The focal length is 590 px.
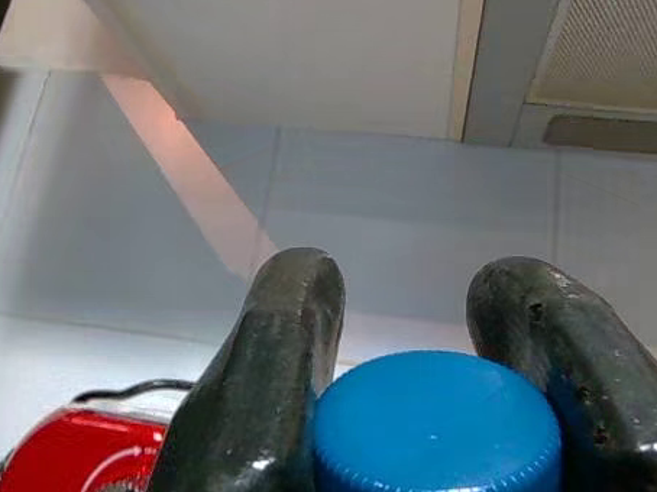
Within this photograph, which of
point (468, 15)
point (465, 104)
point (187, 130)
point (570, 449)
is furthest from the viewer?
point (187, 130)

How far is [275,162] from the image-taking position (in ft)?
2.162

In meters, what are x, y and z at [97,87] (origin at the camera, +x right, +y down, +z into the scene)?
(-0.280, -0.193, 0.724)

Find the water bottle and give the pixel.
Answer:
[437, 466]

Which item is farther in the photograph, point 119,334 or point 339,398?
point 119,334

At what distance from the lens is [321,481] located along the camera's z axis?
0.203 ft

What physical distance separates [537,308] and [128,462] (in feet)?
1.032

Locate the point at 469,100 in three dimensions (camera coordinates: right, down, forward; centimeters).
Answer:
(13.4, -13.8, 54.7)

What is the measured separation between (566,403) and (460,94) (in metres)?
0.510

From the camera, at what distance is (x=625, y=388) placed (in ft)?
0.196

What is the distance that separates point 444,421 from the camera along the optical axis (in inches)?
2.50

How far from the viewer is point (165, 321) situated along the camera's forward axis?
2.001 feet

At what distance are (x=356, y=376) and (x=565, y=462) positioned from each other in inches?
1.00

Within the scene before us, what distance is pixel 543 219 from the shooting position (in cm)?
59.3

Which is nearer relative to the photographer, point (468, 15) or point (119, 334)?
point (468, 15)

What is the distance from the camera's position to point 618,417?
5.7 cm

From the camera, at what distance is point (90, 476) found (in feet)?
1.102

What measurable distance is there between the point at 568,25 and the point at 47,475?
0.460m
